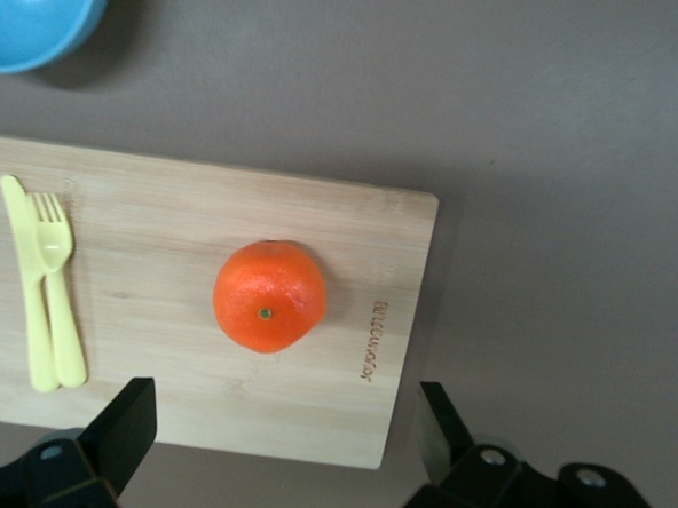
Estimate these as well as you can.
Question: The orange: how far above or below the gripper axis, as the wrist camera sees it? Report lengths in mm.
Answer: Go 16 millimeters up.

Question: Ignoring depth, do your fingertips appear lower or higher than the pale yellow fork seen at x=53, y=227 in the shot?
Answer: In the shot, the fingertips appear lower than the pale yellow fork seen at x=53, y=227.

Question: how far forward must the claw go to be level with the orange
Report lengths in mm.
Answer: About 115 millimeters.

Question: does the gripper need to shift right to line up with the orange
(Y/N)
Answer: N

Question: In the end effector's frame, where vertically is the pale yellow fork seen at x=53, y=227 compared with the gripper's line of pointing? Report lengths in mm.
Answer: 57 millimeters up relative to the gripper axis.

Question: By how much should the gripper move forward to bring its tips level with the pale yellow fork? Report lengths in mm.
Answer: Something like 159 millimeters.

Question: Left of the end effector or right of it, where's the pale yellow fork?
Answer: I'd say left.

